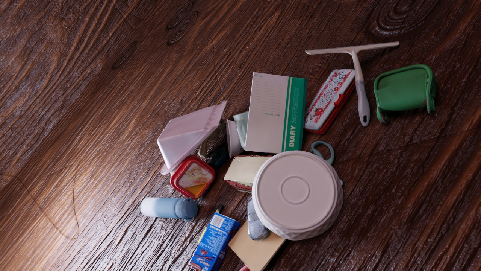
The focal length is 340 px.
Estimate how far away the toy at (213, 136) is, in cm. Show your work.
Opposite edges: (222, 119), (200, 157)
Actual size ≈ 14.8 cm
Size in the image = √((222 − 200)² + (157 − 119)²) = 44 px
Distance from the camera = focal length × actual size / size in the image = 340 × 14.8 / 44 = 114.4 cm
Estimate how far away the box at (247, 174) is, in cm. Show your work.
Opposite edges: (259, 155), (239, 191)
Actual size ≈ 10.8 cm
Size in the image = √((259 − 239)² + (191 − 155)²) = 41 px
Distance from the camera = focal length × actual size / size in the image = 340 × 10.8 / 41 = 89.6 cm
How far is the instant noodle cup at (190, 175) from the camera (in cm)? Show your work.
Opposite edges: (204, 161), (181, 193)
Actual size ≈ 12.2 cm
Size in the image = √((204 − 181)² + (193 − 161)²) = 39 px
Distance from the camera = focal length × actual size / size in the image = 340 × 12.2 / 39 = 106.4 cm
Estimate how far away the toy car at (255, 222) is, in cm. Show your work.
Opposite edges: (248, 198), (268, 235)
Actual size ≈ 10.3 cm
Size in the image = √((268 − 248)² + (235 − 198)²) = 42 px
Distance from the camera = focal length × actual size / size in the image = 340 × 10.3 / 42 = 83.4 cm
